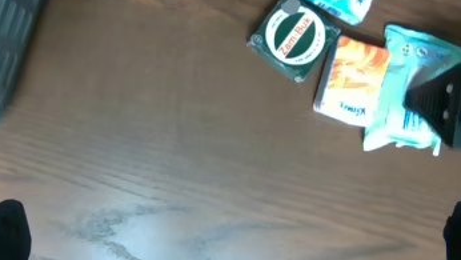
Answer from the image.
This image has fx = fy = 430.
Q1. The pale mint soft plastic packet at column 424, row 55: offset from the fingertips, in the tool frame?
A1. right 0.181 m / down 0.092 m / forward 0.306 m

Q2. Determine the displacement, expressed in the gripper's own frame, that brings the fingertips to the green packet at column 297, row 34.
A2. right 0.059 m / down 0.071 m / forward 0.306 m

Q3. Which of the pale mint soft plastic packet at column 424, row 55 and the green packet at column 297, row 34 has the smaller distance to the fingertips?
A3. the green packet

